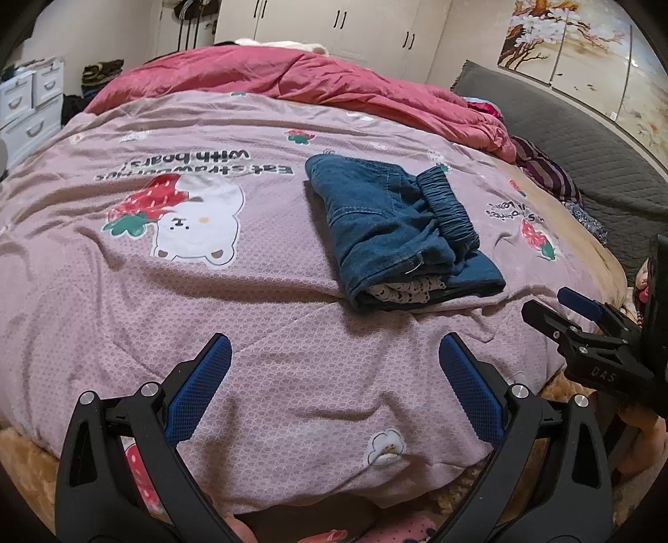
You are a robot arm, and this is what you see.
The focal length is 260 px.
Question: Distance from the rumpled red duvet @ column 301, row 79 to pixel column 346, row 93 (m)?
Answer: 0.157

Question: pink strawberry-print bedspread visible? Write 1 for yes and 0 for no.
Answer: 1

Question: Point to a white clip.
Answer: Can't see any white clip.

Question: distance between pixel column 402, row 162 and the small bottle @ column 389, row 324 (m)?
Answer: Not in this picture.

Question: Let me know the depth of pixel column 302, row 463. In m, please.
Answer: 0.114

